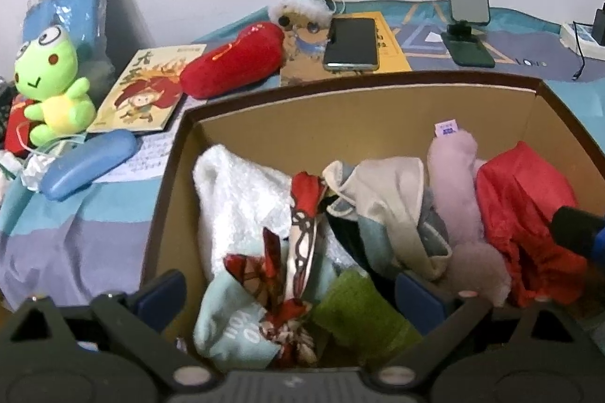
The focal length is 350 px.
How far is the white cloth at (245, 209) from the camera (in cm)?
23.6
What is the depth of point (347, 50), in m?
0.456
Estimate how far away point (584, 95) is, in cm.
36.1
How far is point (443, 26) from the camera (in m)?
0.518
